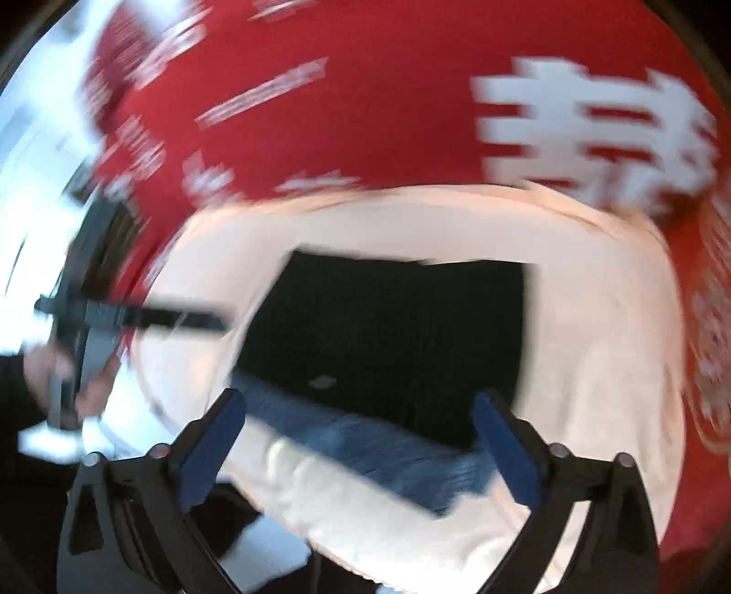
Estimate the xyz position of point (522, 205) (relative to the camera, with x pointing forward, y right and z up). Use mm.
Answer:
(303, 215, 141)

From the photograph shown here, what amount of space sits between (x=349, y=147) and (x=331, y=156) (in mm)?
42

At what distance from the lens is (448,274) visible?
31.4 centimetres

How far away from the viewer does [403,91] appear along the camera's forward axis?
29.1 cm

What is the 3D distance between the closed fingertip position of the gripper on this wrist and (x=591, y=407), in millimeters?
237

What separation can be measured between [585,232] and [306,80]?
0.455 m

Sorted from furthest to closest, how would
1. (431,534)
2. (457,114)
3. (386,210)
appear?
1. (386,210)
2. (457,114)
3. (431,534)

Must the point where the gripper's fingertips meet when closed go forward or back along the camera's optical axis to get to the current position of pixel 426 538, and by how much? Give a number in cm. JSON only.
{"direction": "forward", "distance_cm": 7.2}

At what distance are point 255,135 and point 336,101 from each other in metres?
0.199

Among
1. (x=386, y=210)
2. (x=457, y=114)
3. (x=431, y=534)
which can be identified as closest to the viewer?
(x=431, y=534)

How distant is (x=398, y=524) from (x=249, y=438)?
0.200 meters

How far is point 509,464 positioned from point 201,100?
0.713 meters

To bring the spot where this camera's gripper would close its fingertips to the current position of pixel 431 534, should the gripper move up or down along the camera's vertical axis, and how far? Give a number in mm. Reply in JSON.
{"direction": "down", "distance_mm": 178}

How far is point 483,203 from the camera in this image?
33.2 cm

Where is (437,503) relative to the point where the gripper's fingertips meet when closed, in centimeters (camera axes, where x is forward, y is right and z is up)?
(8.4, 7.4, -14.4)

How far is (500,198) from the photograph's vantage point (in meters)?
0.323

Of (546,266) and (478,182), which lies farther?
(478,182)

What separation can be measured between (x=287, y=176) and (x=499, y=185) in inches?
15.23

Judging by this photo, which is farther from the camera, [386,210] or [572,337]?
[386,210]

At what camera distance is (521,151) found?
0.288 meters

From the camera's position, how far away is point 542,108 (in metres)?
0.224

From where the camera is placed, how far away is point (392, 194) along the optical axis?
0.418 metres

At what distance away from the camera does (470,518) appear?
194mm

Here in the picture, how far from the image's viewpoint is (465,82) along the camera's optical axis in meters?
0.244

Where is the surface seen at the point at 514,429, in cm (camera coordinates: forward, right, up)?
(7.5, 5.0, -3.8)

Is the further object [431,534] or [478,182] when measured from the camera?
[478,182]

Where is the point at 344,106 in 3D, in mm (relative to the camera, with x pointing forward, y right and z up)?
(341, -21, 311)
